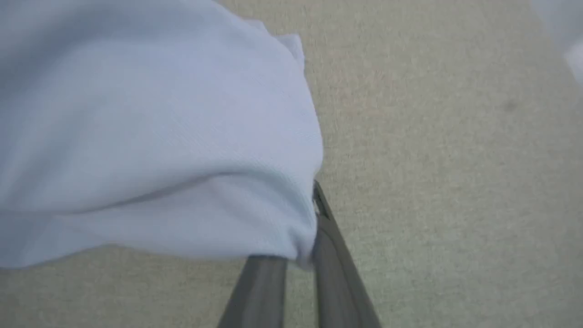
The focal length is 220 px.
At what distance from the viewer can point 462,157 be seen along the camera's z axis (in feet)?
0.475

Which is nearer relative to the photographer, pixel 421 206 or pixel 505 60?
pixel 421 206

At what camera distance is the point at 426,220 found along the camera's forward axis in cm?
13.2

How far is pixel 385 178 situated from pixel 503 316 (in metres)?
0.097

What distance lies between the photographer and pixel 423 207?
0.443 ft

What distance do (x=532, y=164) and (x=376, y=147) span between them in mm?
102

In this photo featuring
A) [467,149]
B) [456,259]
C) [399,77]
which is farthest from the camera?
[399,77]

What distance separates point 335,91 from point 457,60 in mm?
108

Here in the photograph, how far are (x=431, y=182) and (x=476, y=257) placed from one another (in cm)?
4.8

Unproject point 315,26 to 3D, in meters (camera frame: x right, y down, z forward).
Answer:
(0.021, -0.111, 0.180)

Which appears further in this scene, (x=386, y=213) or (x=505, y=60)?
(x=505, y=60)

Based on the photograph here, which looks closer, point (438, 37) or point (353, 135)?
point (353, 135)

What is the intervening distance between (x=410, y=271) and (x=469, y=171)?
76 millimetres

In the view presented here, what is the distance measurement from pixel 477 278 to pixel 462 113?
0.355 ft

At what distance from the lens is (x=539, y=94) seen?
156mm

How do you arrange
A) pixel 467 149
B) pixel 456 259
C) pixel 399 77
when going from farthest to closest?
pixel 399 77 → pixel 467 149 → pixel 456 259

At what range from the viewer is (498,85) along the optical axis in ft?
0.535

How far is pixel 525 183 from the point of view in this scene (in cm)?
13.6

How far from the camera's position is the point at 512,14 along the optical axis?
19.3 centimetres

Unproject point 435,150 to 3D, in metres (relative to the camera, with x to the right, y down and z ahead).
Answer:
(0.097, -0.009, 0.148)

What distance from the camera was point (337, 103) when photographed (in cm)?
15.9

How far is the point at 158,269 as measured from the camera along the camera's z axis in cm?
11.9

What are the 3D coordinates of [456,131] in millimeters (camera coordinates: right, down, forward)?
(115, -21, 152)
